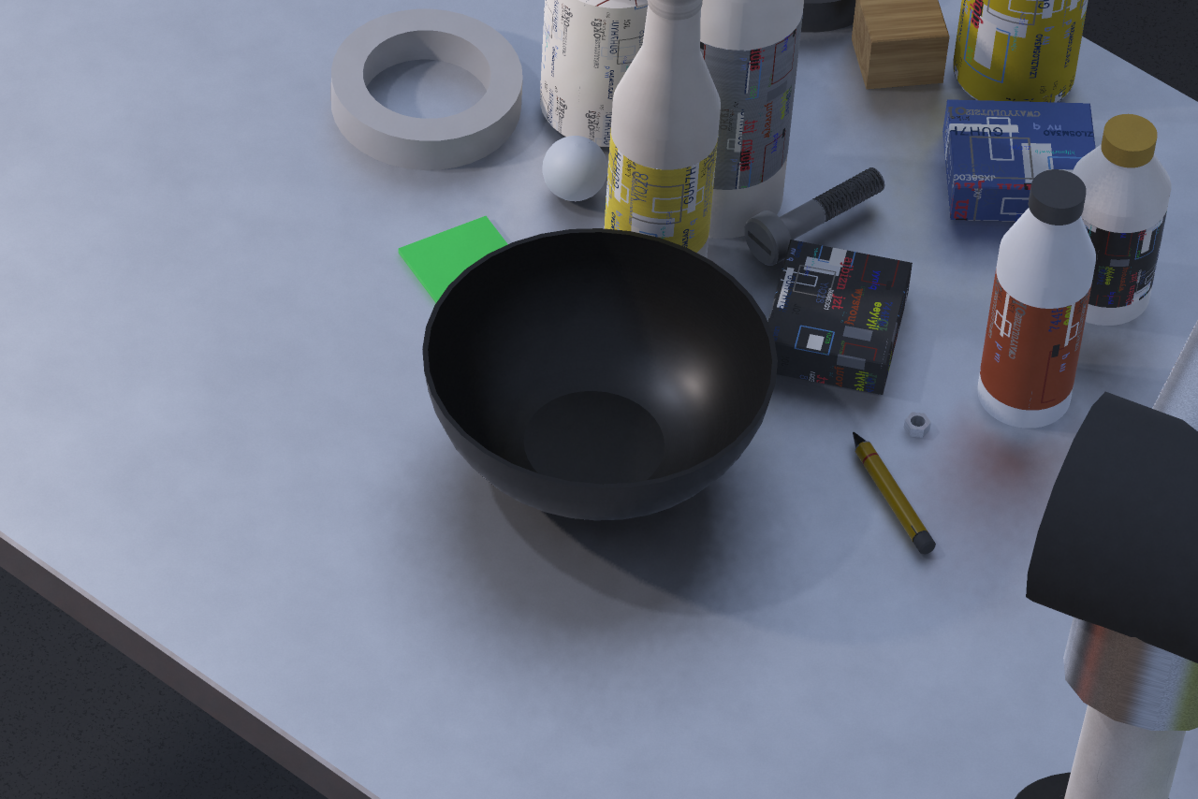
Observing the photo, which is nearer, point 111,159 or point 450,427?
point 450,427

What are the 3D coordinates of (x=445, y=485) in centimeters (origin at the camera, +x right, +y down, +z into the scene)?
(-8.5, 4.7, 255.3)

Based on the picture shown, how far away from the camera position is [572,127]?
2.727m

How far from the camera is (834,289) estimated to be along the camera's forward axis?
8.636 feet

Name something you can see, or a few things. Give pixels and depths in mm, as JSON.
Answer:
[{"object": "bowl", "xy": [599, 371], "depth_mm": 2606}, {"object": "bottle", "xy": [1038, 306], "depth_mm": 2530}]

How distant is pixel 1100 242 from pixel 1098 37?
1388 millimetres

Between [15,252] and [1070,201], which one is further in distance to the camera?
[15,252]

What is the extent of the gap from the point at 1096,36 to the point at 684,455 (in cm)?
149.9

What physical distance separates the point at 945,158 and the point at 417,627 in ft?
1.568

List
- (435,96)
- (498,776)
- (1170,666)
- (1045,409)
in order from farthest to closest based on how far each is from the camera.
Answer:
(435,96) > (1045,409) > (498,776) > (1170,666)

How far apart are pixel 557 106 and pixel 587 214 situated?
0.071m

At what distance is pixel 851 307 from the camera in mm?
2623

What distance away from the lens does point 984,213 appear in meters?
2.707

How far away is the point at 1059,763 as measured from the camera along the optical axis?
244.1cm

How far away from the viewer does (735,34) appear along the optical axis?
101.31 inches

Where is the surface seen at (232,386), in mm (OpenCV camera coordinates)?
(-206, -7, 2596)

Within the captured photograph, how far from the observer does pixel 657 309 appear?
2.601 m

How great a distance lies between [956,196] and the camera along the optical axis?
2696 millimetres
